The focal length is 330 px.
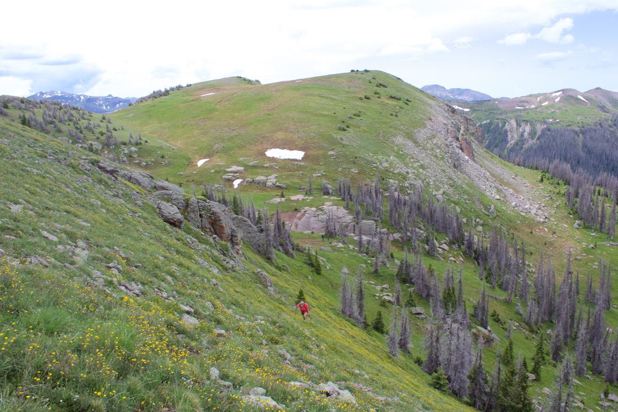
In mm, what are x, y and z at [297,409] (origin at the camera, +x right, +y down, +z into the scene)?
(-307, 5318, 8555)

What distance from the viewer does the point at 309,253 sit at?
6075 centimetres

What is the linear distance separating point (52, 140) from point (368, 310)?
50.6 meters

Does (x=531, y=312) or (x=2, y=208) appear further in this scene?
(x=531, y=312)

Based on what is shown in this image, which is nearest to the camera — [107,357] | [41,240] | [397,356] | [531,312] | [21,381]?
[21,381]

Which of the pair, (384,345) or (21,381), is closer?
(21,381)

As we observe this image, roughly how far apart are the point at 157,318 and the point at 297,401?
18.1ft

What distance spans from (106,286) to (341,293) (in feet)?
124

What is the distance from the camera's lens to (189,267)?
70.9 ft

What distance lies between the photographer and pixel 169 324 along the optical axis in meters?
11.7

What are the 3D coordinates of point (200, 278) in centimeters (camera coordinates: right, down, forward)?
(-690, 460, 2088)

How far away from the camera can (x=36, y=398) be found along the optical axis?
18.0 feet

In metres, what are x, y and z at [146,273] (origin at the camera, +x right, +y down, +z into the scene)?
(-8.27, 3.47, 16.69)

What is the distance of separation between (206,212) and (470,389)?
1650 inches

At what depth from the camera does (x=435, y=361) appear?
4284 centimetres

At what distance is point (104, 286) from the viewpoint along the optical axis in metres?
12.8

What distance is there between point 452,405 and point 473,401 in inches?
739

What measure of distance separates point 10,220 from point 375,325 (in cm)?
4410

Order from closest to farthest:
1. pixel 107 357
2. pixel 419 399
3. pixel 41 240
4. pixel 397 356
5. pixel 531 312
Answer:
pixel 107 357 < pixel 41 240 < pixel 419 399 < pixel 397 356 < pixel 531 312

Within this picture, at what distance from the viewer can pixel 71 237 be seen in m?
16.2

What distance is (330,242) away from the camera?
255ft

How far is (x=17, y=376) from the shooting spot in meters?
5.78

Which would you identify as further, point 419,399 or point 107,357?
point 419,399
